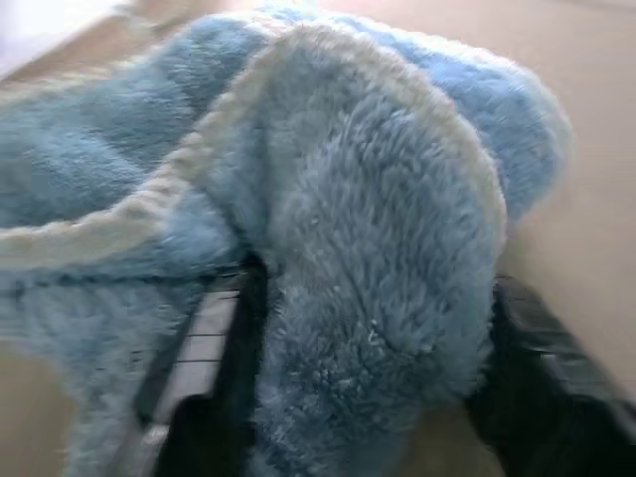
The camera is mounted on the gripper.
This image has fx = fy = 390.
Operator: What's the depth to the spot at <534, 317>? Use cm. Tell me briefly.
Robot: 6.6cm, roughly.
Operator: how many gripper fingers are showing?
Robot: there are two gripper fingers showing.
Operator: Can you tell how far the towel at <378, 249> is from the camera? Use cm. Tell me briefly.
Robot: Roughly 6.7cm.
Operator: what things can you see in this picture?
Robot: a fluffy blue cloth with pale stitched edging, two dark gripper fingers, and a plain tan surface.
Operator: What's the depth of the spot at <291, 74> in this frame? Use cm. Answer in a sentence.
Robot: I'd estimate 8.4cm.
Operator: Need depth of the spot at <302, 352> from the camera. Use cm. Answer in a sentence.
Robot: I'd say 7.2cm.
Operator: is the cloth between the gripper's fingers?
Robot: yes, it is
